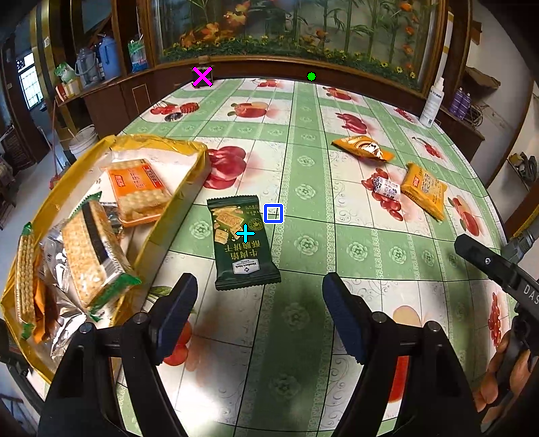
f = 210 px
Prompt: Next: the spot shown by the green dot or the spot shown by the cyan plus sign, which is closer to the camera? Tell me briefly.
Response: the spot shown by the cyan plus sign

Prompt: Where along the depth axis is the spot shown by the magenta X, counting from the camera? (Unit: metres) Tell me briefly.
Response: Around 0.448 m.

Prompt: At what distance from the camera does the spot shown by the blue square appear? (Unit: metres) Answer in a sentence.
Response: It's 0.206 m away.

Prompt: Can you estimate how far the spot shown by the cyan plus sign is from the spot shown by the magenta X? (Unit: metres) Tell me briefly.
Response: ~0.503 m

